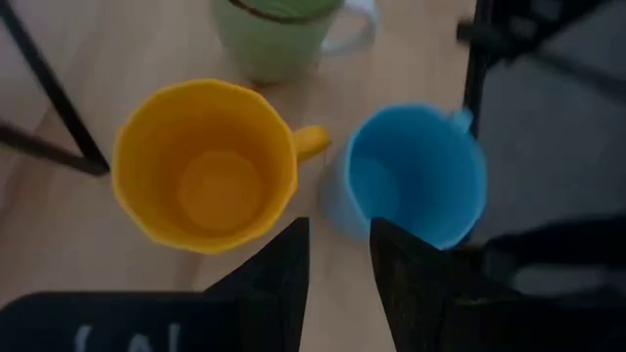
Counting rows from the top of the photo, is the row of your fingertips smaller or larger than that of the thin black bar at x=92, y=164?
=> The row number is larger for the fingertips.
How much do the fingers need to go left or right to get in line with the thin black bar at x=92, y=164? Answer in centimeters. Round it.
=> Approximately 16cm left.
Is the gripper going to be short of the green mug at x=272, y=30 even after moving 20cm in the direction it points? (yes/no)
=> No.
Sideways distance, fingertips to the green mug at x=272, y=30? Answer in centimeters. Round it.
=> Maybe 4cm left.
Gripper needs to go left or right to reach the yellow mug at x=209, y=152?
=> Should be left.
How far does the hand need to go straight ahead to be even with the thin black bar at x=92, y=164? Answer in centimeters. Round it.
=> Around 11cm forward.
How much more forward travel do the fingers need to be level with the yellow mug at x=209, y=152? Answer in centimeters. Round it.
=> 14cm.
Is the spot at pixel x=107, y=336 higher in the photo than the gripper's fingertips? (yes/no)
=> No.
